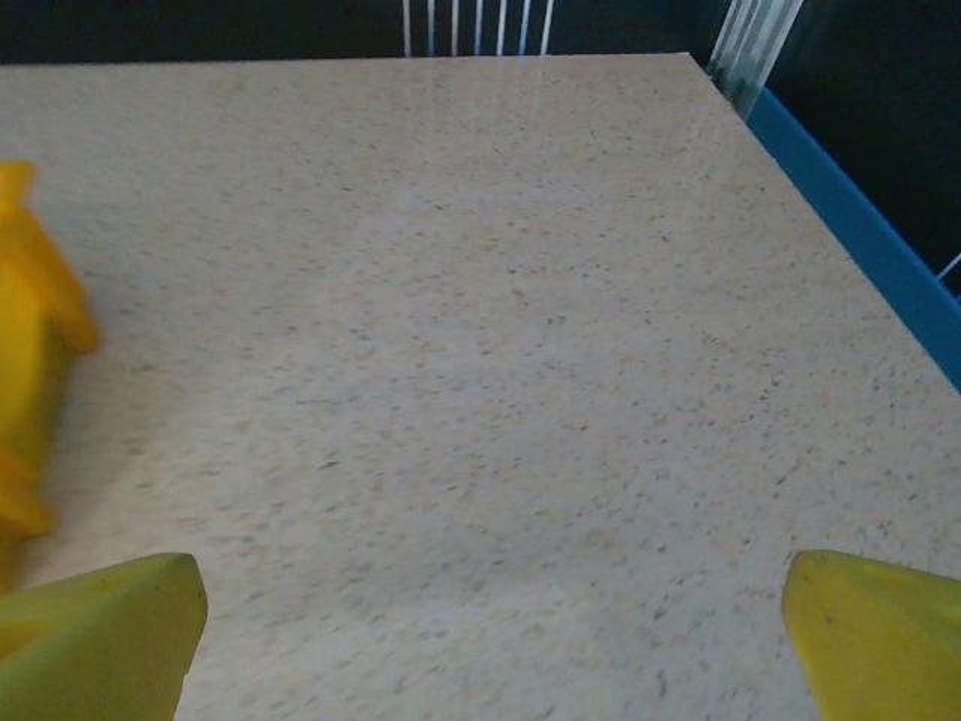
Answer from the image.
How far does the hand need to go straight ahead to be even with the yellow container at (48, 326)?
Close to 15.8 cm.

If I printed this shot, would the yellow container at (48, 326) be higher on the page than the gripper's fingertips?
Yes.

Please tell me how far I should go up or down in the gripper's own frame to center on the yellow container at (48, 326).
Move the gripper 2.1 cm down.

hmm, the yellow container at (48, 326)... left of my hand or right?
That's left.

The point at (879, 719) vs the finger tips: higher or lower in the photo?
In the photo, the point at (879, 719) appears lower than the finger tips.

